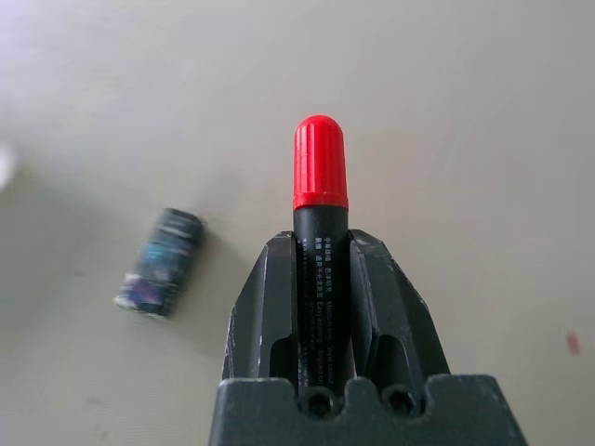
what is distance of the black marker at 321,214 to the camera
1. 7.7 in
2. 4.3 in
3. 2.4 in
2
Quick one: depth of pixel 338,109?
1. 3.7 in
2. 7.2 in
2
Figure out whether pixel 292,319 or the block at 159,263 is nearer the camera.
1. pixel 292,319
2. the block at 159,263
1
I'd like the distance from the camera to pixel 517,189.
1. 10.5 in
2. 28.0 in
3. 6.4 in
4. 17.2 in
3
Estimate how far from the lens pixel 345,255 is.
1. 1.1 in
2. 8.4 in
3. 4.3 in
4. 2.2 in
3
How much is the distance from the black marker at 321,214 to pixel 292,319?
1. 1.5 in
2. 0.8 in
1
Which is more close to camera, pixel 381,21 or pixel 543,228?
1. pixel 543,228
2. pixel 381,21
1
From this vantage point, how far off is pixel 196,18?
1. 8.3 in
2. 5.2 in
1
